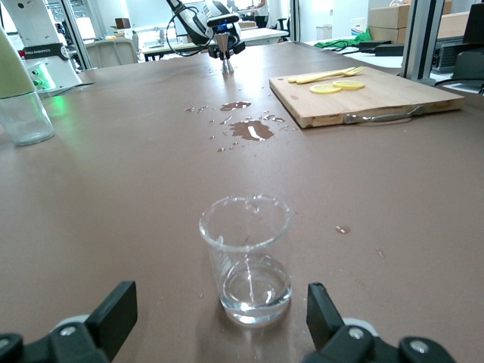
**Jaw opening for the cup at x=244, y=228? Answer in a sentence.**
The estimated width of the cup at x=244, y=228 is 5 cm.

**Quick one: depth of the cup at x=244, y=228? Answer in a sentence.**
Relative to the camera, the cup at x=244, y=228 sits at a depth of 24 cm.

